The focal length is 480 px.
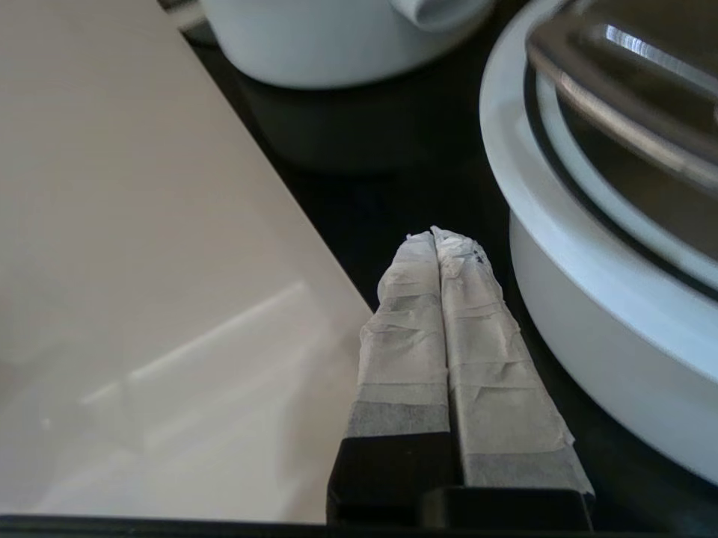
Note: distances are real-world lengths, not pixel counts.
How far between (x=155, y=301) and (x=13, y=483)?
0.13m

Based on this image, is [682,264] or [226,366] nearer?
[682,264]

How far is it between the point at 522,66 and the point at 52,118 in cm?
55.6

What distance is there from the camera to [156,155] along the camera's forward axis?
1.575 ft

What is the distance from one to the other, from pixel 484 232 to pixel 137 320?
0.25 meters

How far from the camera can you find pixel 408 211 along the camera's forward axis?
35.9cm

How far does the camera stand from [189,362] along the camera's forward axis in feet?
1.05

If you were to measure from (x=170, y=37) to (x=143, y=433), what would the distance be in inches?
21.31

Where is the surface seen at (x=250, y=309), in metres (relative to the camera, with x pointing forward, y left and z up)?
(0.334, 0.073, -0.028)

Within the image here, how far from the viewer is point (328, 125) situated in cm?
44.6

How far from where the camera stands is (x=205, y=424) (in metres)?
0.29

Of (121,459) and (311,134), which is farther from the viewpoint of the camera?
(311,134)

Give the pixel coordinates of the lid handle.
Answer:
(672,149)

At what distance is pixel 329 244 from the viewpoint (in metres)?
0.35

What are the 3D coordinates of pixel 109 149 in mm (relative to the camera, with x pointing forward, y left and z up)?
(510, 253, 122)

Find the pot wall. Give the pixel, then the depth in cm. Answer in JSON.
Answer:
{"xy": [635, 358], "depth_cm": 18.9}

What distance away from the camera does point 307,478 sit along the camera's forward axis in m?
0.25

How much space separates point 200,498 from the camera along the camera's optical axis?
0.857ft

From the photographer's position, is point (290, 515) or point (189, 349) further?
point (189, 349)
